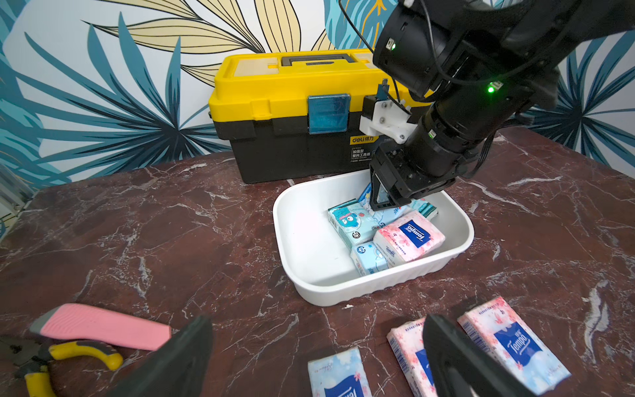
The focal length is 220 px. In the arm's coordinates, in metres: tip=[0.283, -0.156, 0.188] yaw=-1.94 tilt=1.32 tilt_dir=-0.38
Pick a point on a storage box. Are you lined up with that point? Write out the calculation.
Storage box: pixel (302, 240)
Going straight down, the gripper lands: below the picture
Gap right in the picture: about -0.017 m
Gap up in the picture: about 0.178 m
Picture right, in the arm's axes = (cos(yaw), sin(yaw)) = (cos(-1.94), sin(-1.94)) = (-0.361, -0.933)
Picture up, in the arm's axes = (-sin(yaw), cos(yaw)) = (0.933, -0.361)
Move = gap right * picture right + gap up * picture up = -0.017 * (-0.361, -0.933) + 0.178 * (0.933, -0.361) = (0.172, -0.048) m
New position = tip + move = (0.283, -0.156) + (0.172, -0.048) = (0.455, -0.204) m
Length of the move = sqrt(0.172^2 + (-0.048)^2) = 0.179 m
Lined up (within 0.02 m)? 0.179 >= 0.02, so no
